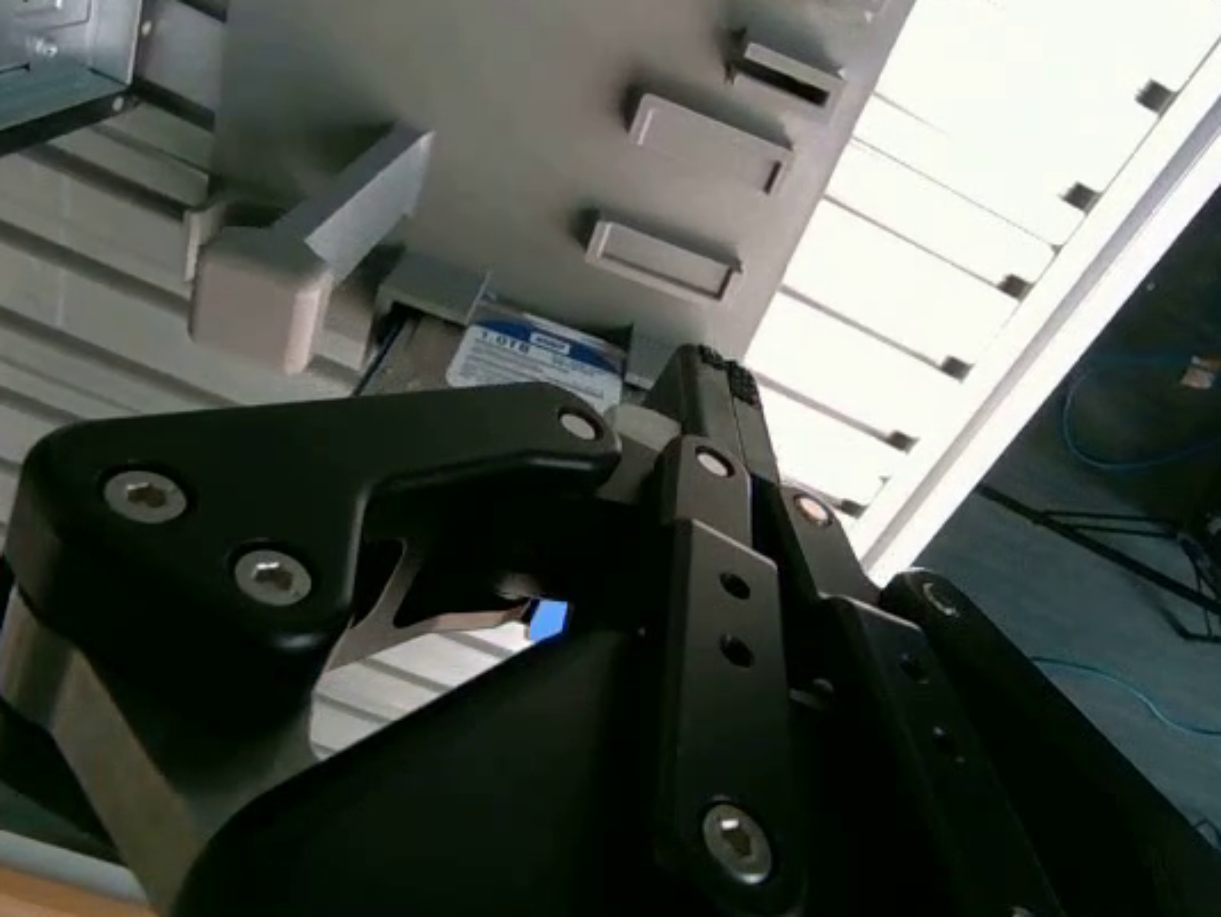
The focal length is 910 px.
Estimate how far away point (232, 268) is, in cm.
21.0
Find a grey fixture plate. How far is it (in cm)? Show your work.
Position in the image: (520, 35)
Edges: (224, 59), (847, 139)
Size in the image = √((847 − 224)² + (139 − 59)²) = 628 px
Real size ≈ 22.3 cm
Distance from the camera = focal length × real size / size in the image = 910 × 22.3 / 628 = 32.3 cm
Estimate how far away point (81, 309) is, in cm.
37.5
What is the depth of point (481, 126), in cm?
32.4
